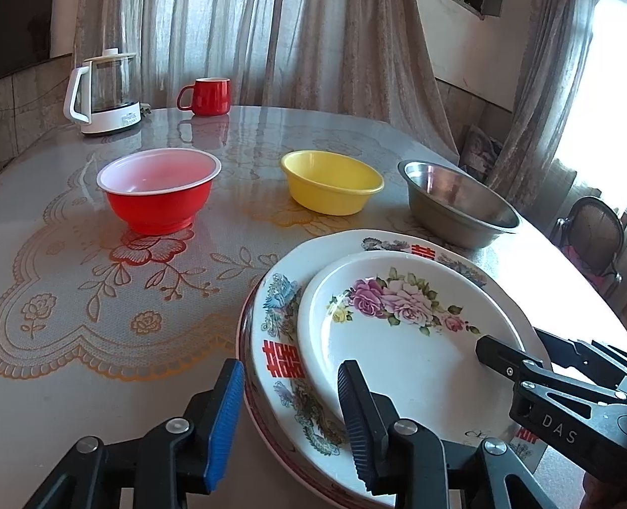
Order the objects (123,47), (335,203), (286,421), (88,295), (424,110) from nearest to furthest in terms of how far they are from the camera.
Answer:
(286,421) < (88,295) < (335,203) < (123,47) < (424,110)

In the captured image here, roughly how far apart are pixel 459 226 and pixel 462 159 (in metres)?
2.535

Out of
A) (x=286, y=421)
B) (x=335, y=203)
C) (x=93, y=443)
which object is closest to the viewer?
(x=93, y=443)

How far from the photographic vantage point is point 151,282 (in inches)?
8.00

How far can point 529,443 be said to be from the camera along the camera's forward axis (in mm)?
109

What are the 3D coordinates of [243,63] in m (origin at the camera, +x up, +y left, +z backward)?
(1.116, 0.372, -1.502)

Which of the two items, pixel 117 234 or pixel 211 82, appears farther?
pixel 211 82

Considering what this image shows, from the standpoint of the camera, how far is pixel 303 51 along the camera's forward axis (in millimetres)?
1536

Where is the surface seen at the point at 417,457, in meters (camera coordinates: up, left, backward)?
(-0.047, -0.026, -0.059)

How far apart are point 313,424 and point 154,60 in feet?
6.126

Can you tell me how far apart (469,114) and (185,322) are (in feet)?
9.646

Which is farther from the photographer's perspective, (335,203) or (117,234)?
(335,203)

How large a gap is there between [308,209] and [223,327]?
18.1cm

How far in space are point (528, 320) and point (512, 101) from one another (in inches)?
111.63

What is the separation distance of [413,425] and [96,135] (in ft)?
2.159

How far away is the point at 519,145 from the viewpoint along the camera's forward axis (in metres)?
1.866

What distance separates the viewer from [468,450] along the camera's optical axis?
6.4 centimetres

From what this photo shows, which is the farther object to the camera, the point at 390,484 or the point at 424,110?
the point at 424,110

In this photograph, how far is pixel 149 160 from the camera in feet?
0.899

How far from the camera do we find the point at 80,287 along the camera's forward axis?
0.597 feet

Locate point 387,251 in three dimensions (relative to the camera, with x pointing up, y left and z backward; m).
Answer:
(0.003, -0.053, -0.217)

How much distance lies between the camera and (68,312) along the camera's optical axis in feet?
0.532

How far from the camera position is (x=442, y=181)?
15.01 inches
